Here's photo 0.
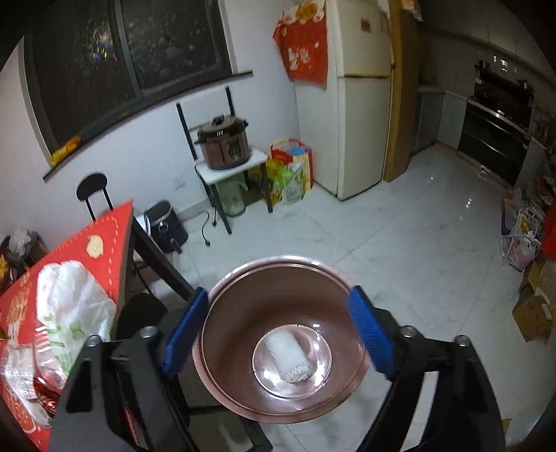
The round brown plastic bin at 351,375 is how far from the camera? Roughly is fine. Approximately 0.22 m.
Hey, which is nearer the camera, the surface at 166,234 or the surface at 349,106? The surface at 349,106.
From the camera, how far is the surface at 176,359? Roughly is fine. Approximately 0.07 m.
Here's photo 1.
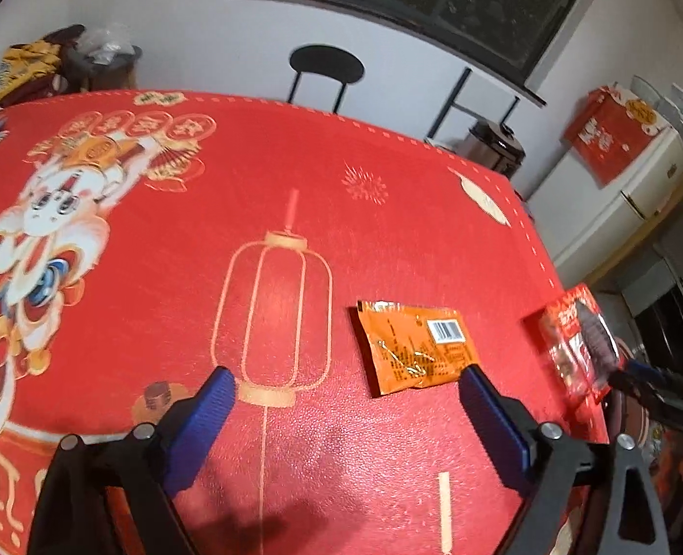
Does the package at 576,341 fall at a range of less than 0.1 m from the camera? No.
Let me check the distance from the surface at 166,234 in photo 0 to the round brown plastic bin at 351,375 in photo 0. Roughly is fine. Approximately 1.32 m.
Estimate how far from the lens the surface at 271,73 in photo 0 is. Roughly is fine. Approximately 1.22 m.
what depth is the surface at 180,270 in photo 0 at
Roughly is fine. Approximately 1.25 m.
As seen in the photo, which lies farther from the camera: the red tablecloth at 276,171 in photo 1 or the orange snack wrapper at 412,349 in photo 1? The red tablecloth.
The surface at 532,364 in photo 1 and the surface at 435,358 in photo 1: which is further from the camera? The surface at 532,364 in photo 1.
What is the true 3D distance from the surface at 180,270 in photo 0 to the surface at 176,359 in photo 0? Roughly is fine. Approximately 1.33 m.
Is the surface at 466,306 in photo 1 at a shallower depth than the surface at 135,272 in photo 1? No.
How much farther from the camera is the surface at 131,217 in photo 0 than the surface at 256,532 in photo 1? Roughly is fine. 0.33 m.
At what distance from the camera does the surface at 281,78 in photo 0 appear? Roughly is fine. Approximately 1.27 m.
